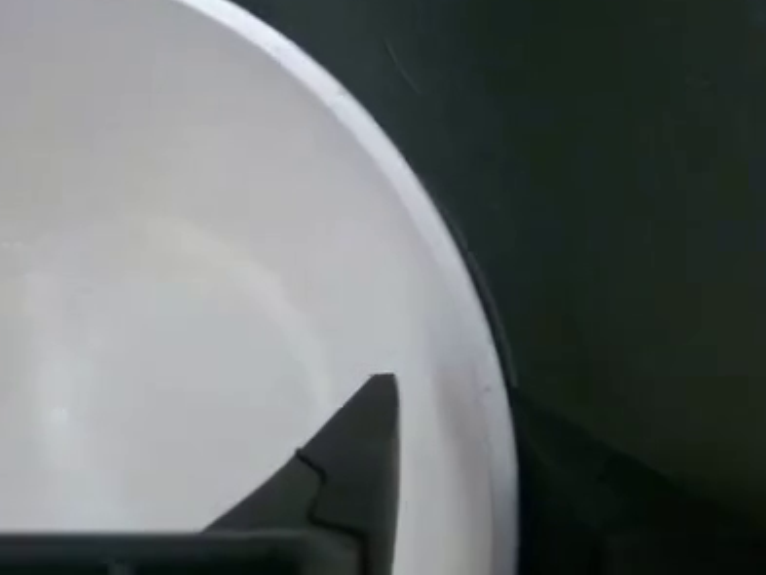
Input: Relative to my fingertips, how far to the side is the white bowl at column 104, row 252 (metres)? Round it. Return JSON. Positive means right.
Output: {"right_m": -0.08}
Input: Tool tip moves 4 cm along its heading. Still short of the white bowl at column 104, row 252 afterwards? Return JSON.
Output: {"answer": true}
